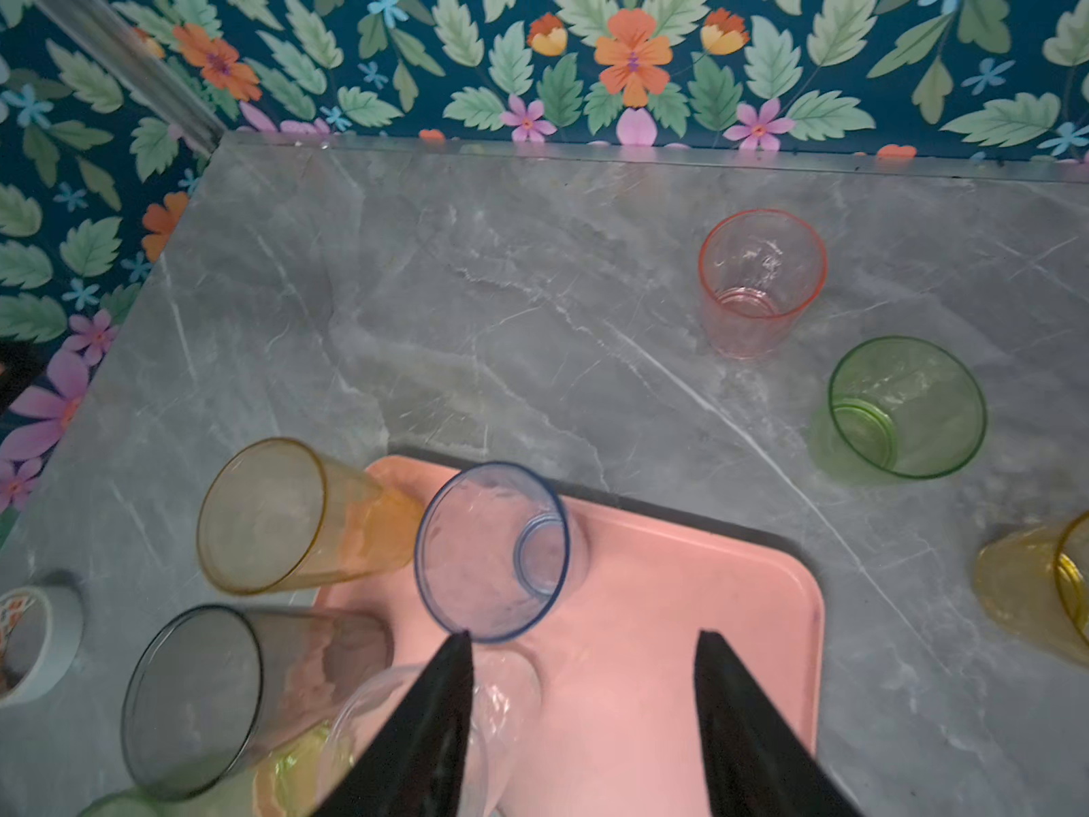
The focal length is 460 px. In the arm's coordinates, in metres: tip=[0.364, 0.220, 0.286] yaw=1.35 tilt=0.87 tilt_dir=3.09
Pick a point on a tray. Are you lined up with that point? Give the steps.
Tray: pixel (610, 758)
Where the gripper would land if lowered vertically: (646, 611)
Offset right in the image ≈ -0.030 m
Offset up in the image ≈ -0.087 m
Image right, in the arm's axes = (cos(yaw), sin(yaw)) = (cos(1.35), sin(1.35)) = (0.219, 0.976)
Image up, in the arm's axes = (-sin(yaw), cos(yaw)) = (-0.976, 0.219)
Move = offset right × image right + offset up × image up = -0.030 × (0.219, 0.976) + (-0.087) × (-0.976, 0.219) = (0.078, -0.048) m
Goal = tip + move = (0.364, 0.220) + (0.078, -0.048) = (0.442, 0.172) m
Length of the move = √(0.078² + (-0.048)²) = 0.092 m
Lined up (within 0.02 m)? 0.092 ≥ 0.02, so no
